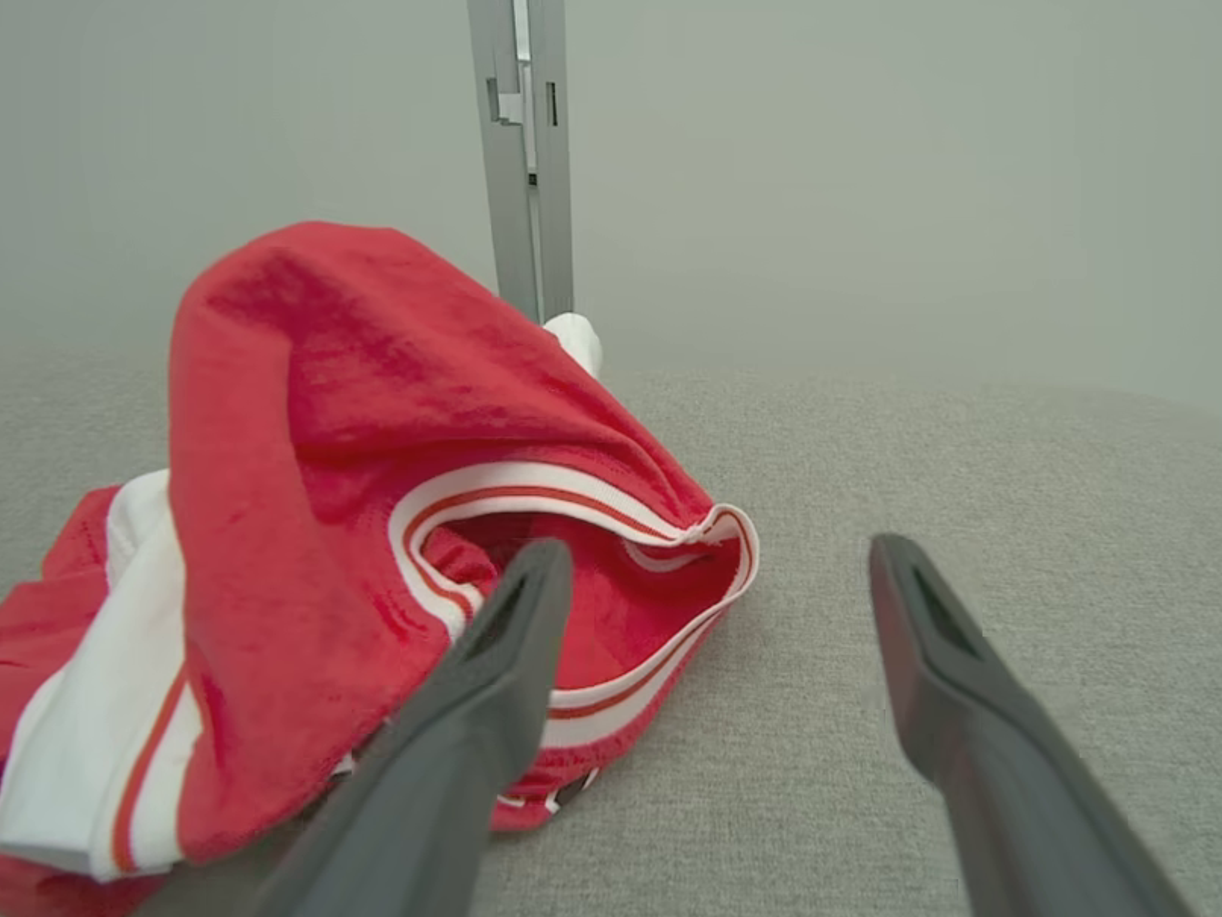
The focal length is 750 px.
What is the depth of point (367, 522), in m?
0.200
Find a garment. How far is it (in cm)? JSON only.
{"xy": [249, 604], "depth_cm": 14.9}
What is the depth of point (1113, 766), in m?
0.226
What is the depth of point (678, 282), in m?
0.748
